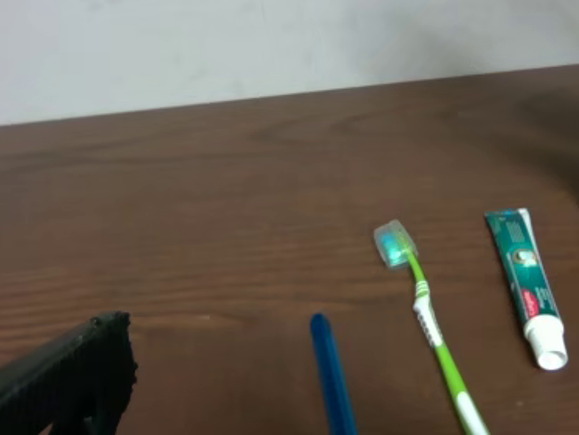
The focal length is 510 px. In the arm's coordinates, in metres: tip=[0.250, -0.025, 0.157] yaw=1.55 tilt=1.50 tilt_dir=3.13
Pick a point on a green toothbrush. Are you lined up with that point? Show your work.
Green toothbrush: at (395, 243)
Where the gripper would land if lowered vertically: below the picture
Offset right in the picture ≈ 0.018 m
Offset up in the picture ≈ 0.216 m
Picture right, in the arm's axes = (cos(yaw), sin(yaw)) = (cos(1.55), sin(1.55)) = (0.021, 1.000)
Picture up, in the arm's axes = (-sin(yaw), cos(yaw)) = (-1.000, 0.021)
Move = offset right · picture right + offset up · picture up = 0.018 · (0.021, 1.000) + 0.216 · (-1.000, 0.021) = (-0.216, 0.023) m
New position = tip + move = (0.250, -0.025) + (-0.216, 0.023) = (0.034, -0.002) m
Distance to move = √((-0.216)² + 0.023²) = 0.217 m
Lined up (within 0.02 m)? 0.217 ≥ 0.02, so no
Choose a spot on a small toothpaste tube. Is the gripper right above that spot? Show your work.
Small toothpaste tube: at (511, 230)
Where the gripper would land if lowered vertically: below the picture
Offset right in the picture ≈ 0.100 m
Offset up in the picture ≈ 0.217 m
Picture right, in the arm's axes = (cos(yaw), sin(yaw)) = (cos(1.55), sin(1.55)) = (0.021, 1.000)
Picture up, in the arm's axes = (-sin(yaw), cos(yaw)) = (-1.000, 0.021)
Move = offset right · picture right + offset up · picture up = 0.100 · (0.021, 1.000) + 0.217 · (-1.000, 0.021) = (-0.215, 0.105) m
New position = tip + move = (0.250, -0.025) + (-0.215, 0.105) = (0.035, 0.080) m
Distance to move = √((-0.215)² + 0.105²) = 0.239 m
Lined up (within 0.02 m)? 0.239 ≥ 0.02, so no
